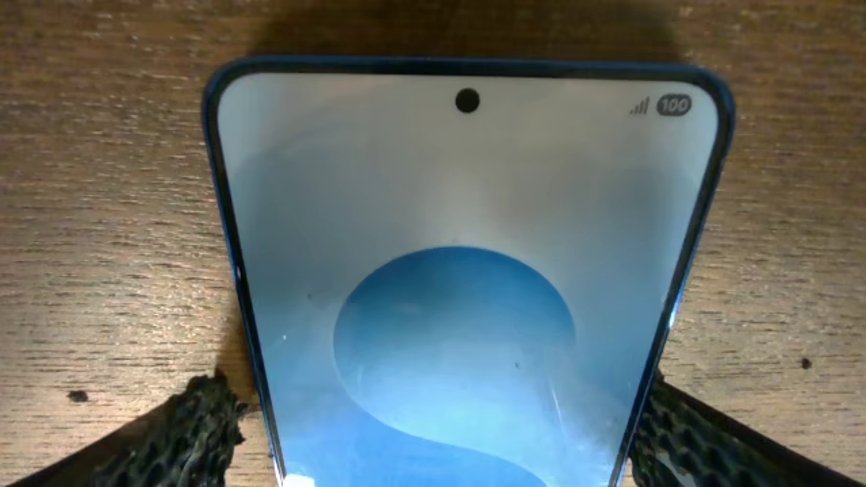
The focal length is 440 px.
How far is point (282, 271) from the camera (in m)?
0.07
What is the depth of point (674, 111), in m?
0.06
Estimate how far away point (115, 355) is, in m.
0.09
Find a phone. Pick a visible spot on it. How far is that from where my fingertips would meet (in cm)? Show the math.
Where the fingertips would meet: pixel (429, 399), depth ≈ 9.5 cm
Phone: pixel (464, 198), depth ≈ 6.7 cm
Ahead = object depth − fingertip depth = 6.7 − 9.5 = -2.8 cm
Right of the fingertips ≈ 0.6 cm
Down from the fingertips ≈ -4.1 cm
Total distance = √(ahead² + right² + down²) = √((-2.8)² + 0.6² + (-4.1)²) = 5.0 cm
